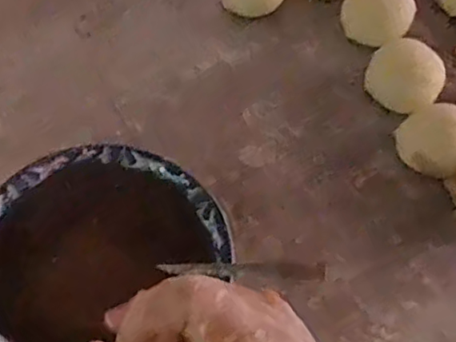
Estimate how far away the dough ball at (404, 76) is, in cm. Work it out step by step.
Edge pixels: (364, 76), (446, 76)
True size ≈ 7.0 cm
Apparent size = 446 − 364 = 82 px
Focal length ≈ 580 px
Distance = focal length × true size / apparent size = 580 × 7.0 / 82 = 49.5 cm
